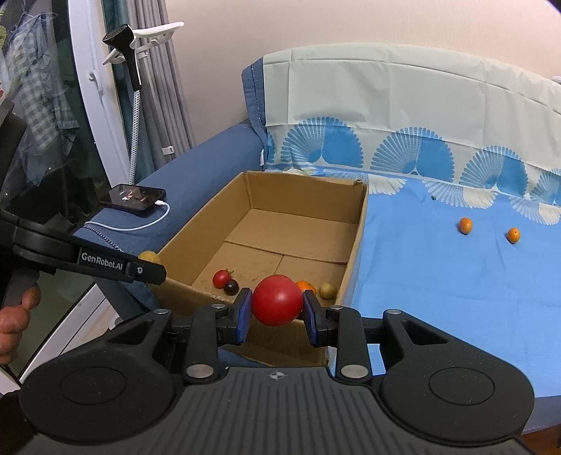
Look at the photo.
camera range to the spot at pixel (343, 47)	62.9 cm.
the spot at pixel (377, 221) camera depth	59.8 cm.
foreground pick, the spot at pixel (75, 169) vs the spot at pixel (307, 240)	The spot at pixel (307, 240).
Euclidean the spot at pixel (111, 127)–the spot at pixel (129, 301)	97.4 cm.
the spot at pixel (111, 127) depth value	96.5 cm.
the spot at pixel (249, 56) range from camera	85.5 cm.
the spot at pixel (129, 301) depth	40.3 cm.
3D distance between the spot at pixel (75, 169) and the spot at pixel (307, 240)	175.6 cm.
